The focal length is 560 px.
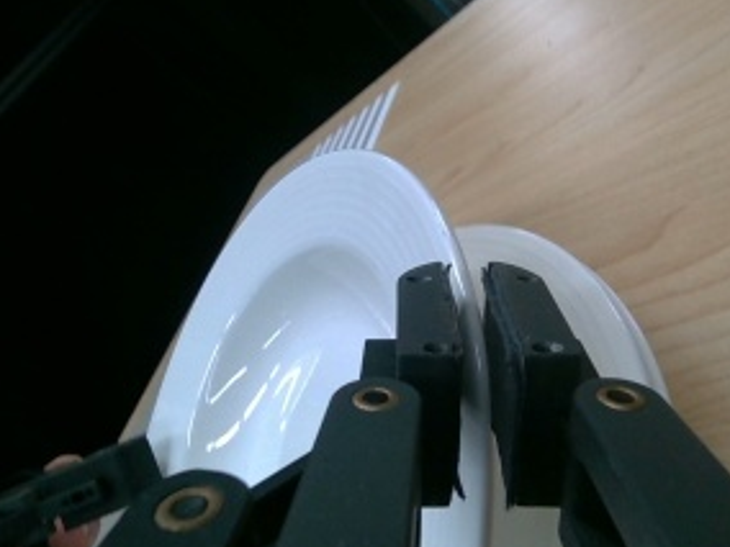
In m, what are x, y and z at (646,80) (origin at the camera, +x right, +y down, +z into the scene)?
(0.126, -0.087, 0.239)

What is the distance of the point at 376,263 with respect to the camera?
0.574 feet

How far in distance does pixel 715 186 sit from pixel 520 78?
18.6cm

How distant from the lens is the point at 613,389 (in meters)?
0.069

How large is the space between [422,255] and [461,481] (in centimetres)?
6.4

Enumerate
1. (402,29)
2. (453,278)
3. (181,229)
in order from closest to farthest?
1. (453,278)
2. (181,229)
3. (402,29)

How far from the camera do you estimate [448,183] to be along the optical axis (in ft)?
1.108

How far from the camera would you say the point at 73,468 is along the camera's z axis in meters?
0.229

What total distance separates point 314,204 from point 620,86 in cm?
16.2

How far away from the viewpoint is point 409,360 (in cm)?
7.7

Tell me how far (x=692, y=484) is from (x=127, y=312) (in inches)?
54.85

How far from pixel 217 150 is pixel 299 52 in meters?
0.357

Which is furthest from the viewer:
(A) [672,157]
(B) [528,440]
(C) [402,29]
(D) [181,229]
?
(C) [402,29]

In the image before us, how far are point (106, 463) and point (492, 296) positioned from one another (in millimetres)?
195

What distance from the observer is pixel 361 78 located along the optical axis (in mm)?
1601

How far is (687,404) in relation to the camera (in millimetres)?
147

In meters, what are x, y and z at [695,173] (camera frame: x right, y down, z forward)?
(0.118, -0.036, 0.188)

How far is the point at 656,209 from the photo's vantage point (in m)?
0.194

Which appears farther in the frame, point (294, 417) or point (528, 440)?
point (294, 417)

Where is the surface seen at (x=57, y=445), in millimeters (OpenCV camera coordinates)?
(-628, 355, 1210)

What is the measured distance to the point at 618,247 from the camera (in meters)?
0.199

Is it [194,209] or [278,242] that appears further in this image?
[194,209]

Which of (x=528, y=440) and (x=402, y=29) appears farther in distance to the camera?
(x=402, y=29)
